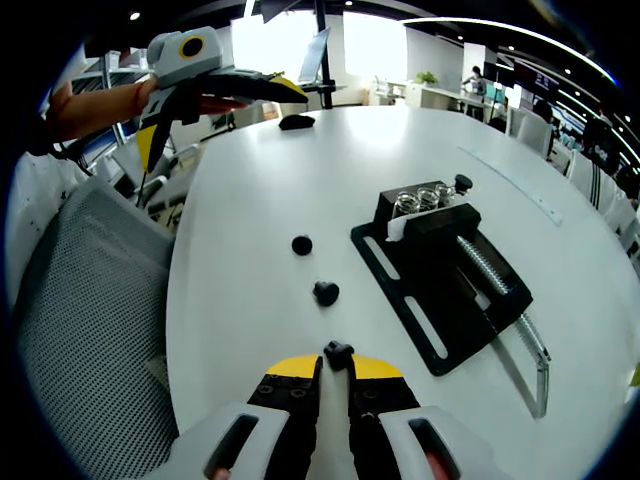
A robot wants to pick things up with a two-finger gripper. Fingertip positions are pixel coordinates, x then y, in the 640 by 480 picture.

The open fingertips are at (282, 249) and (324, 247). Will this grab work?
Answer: Yes

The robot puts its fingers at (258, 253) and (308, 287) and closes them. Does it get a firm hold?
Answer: No

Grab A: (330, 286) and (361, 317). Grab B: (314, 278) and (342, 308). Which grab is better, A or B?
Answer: B

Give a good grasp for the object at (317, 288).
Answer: [[315, 316], [333, 277]]

